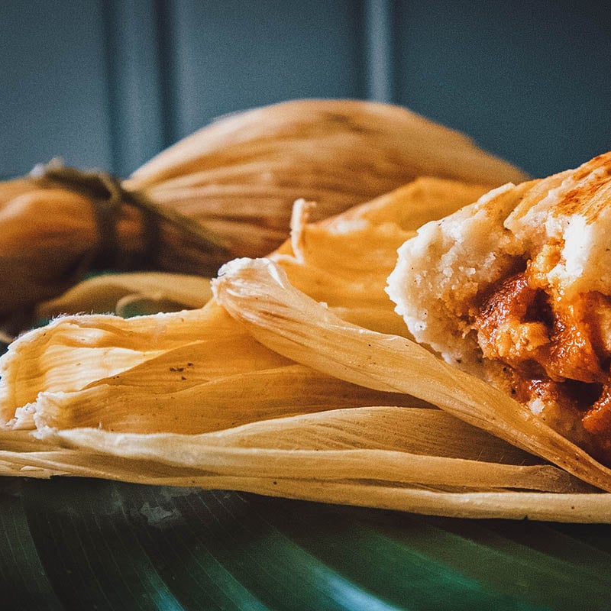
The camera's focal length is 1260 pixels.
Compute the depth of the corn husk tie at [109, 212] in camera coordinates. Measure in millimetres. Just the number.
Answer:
336
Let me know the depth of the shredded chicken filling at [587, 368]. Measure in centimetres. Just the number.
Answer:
18.6
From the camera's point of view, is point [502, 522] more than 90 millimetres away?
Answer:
Yes
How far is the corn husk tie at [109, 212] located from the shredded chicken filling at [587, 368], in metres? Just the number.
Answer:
0.187
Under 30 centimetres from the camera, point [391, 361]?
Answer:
Yes
